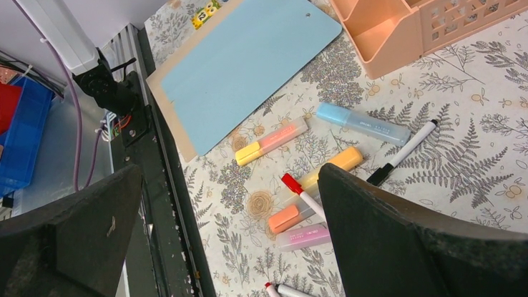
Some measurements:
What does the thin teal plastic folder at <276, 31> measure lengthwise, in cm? 31
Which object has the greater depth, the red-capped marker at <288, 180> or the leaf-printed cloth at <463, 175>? red-capped marker
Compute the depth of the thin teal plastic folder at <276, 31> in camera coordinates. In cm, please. 54
